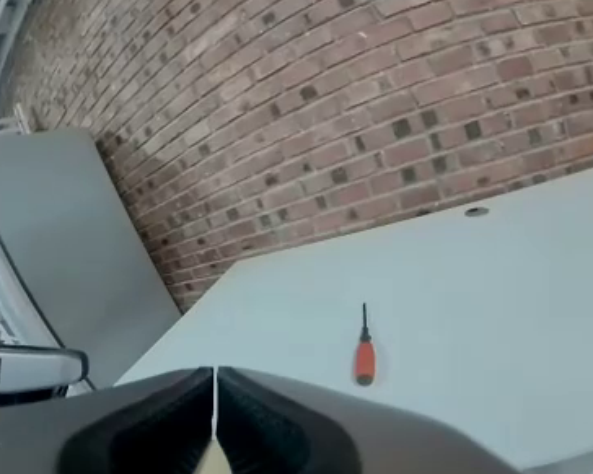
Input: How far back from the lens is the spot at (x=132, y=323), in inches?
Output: around 29.5in
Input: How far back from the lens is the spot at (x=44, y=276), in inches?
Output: around 18.9in
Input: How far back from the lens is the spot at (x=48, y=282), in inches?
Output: around 19.1in
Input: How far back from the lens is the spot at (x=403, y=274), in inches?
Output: around 19.1in
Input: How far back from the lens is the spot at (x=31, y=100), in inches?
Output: around 31.1in
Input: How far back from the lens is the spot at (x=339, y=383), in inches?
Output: around 11.8in
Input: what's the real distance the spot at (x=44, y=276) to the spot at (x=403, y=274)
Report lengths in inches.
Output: around 37.2in
